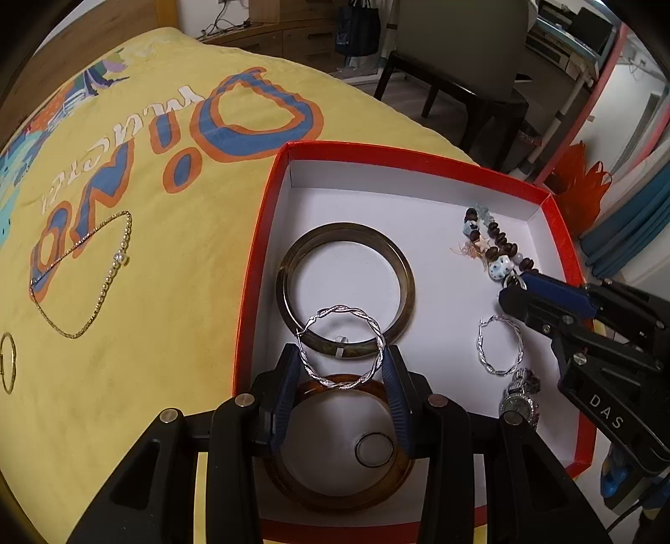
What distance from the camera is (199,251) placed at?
0.461ft

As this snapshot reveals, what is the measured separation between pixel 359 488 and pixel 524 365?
124mm

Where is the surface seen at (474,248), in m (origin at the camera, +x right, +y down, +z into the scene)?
(0.091, -0.025, 0.157)

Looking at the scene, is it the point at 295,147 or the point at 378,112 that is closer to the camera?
the point at 295,147

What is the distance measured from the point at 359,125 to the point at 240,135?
0.112m

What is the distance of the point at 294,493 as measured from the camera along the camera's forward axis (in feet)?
0.300

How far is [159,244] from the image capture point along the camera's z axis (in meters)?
0.140

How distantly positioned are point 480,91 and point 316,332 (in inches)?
30.36

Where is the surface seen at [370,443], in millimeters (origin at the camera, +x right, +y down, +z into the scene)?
(15, 79, 112)

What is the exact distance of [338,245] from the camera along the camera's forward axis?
15.1 cm

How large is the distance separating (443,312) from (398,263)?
0.039 m

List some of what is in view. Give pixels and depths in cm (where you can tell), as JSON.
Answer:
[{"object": "white floor", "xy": [590, 134]}, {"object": "gold chain necklace", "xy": [84, 272]}, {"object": "twisted silver hoop earring", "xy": [340, 347]}, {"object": "dark green-brown bangle", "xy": [346, 289]}, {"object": "yellow printed bedspread", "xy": [168, 293], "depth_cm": 12.9}, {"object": "matching silver hoop", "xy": [501, 345]}]

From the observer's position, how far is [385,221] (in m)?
0.160

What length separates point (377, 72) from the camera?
1214mm

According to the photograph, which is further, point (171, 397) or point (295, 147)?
point (295, 147)

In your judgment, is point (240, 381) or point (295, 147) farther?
point (295, 147)

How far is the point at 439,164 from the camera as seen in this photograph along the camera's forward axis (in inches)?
5.61

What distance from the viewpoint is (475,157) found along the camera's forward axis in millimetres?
965
